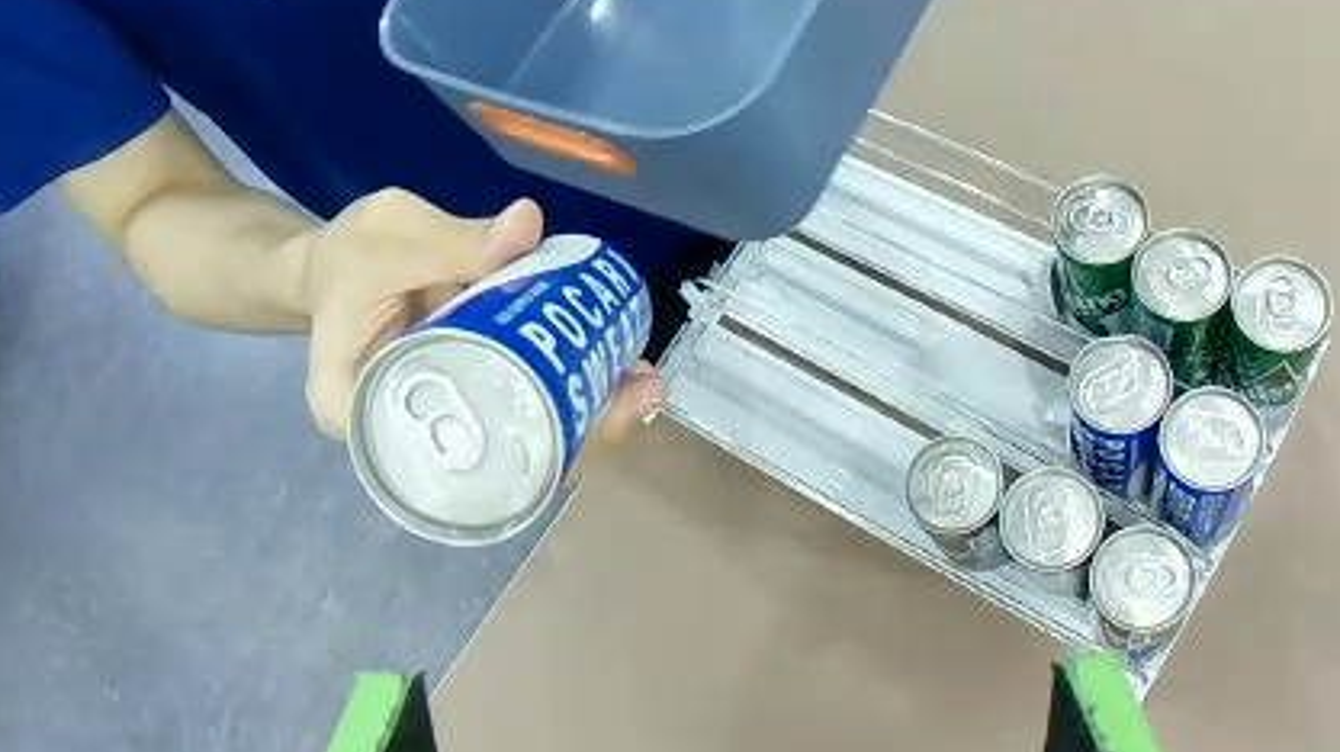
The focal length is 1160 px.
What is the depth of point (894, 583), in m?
0.681
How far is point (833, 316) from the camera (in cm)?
75.6
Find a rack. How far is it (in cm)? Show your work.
Position in the image: (872, 332)
Opposite edges: (862, 526), (1054, 187)
Size in the image = √((1054 − 862)² + (526 − 187)²) = 390 px
Real size ≈ 25.7 cm
Depth = focal length × real size ÷ size in the image = 1160 × 25.7 ÷ 390 = 76.4 cm
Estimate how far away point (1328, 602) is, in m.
0.598
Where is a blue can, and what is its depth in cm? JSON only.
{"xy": [1213, 441], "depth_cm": 51.9}
